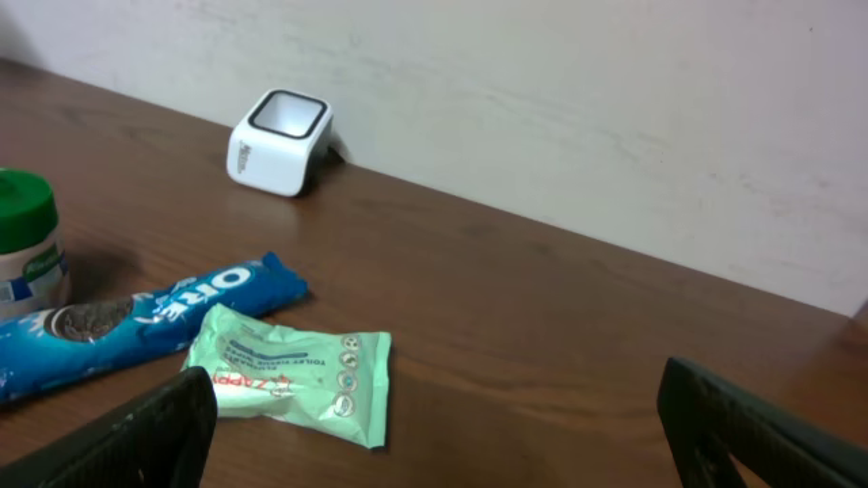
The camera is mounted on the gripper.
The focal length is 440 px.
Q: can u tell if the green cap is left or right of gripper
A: left
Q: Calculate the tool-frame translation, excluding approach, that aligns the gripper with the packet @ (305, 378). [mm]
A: 74 to the left and 109 down
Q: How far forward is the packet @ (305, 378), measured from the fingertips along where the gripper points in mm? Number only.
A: 129
